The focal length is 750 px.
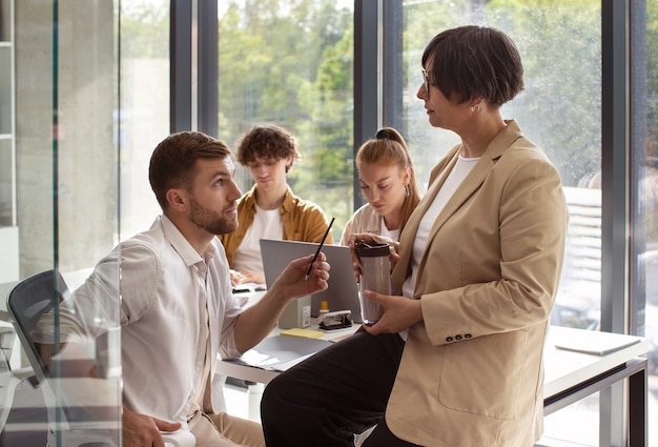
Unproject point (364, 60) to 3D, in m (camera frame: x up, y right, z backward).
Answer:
(0.94, 0.20, -4.34)

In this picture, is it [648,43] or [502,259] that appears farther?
[648,43]

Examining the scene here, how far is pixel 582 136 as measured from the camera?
3648 millimetres

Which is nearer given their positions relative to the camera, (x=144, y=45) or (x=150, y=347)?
(x=150, y=347)

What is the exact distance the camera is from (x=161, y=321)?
181cm

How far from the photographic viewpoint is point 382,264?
1.89 meters

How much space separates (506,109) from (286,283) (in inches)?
86.4

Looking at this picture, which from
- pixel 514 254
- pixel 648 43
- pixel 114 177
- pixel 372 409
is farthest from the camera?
pixel 648 43

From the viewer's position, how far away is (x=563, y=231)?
1689 mm

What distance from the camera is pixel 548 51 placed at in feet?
12.3

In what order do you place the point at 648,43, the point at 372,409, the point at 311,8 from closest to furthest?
the point at 372,409 < the point at 648,43 < the point at 311,8

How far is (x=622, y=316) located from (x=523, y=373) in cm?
199

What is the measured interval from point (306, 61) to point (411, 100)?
31.2 inches

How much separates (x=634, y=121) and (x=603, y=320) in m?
0.94

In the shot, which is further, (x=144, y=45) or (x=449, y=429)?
(x=144, y=45)

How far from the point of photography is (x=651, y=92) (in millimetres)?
3434

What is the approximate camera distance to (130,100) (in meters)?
4.83

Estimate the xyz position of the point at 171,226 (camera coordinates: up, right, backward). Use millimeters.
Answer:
(-8, -418, -2004)

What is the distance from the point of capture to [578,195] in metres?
3.66

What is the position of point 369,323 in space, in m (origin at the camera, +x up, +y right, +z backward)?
(-0.26, 0.10, -1.93)

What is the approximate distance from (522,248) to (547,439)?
2.42m

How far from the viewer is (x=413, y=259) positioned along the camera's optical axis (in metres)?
1.98

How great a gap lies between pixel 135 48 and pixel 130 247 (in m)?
3.29
